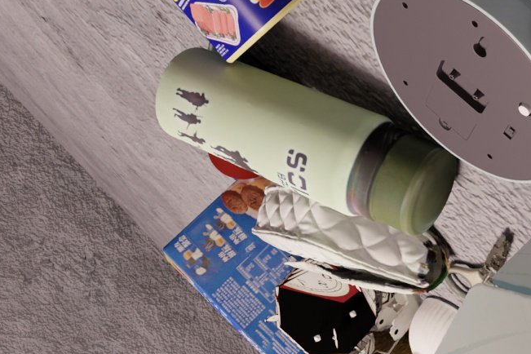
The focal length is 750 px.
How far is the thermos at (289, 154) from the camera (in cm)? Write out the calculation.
Opposite edges: (160, 84), (447, 199)
Actual size parallel to the image plane ≈ 23.2 cm
Size in pixels = √((447 - 160)² + (199 - 84)²) = 309 px
Depth = focal length × actual size / size in pixels = 750 × 23.2 / 309 = 56.3 cm
